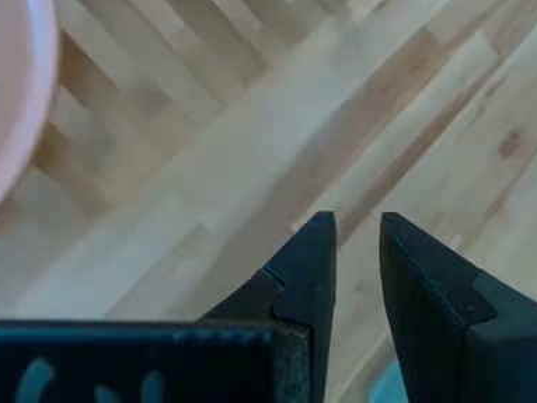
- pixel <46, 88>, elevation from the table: 0.185 m
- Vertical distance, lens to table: 0.366 m
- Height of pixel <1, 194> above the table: 0.178 m
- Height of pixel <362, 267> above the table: 0.000 m
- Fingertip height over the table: 0.266 m
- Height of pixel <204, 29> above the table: 0.170 m
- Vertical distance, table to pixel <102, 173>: 0.170 m
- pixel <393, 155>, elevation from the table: 0.000 m
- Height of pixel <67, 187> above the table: 0.170 m
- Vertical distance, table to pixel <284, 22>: 0.170 m
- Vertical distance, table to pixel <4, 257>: 0.170 m
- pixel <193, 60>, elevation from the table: 0.170 m
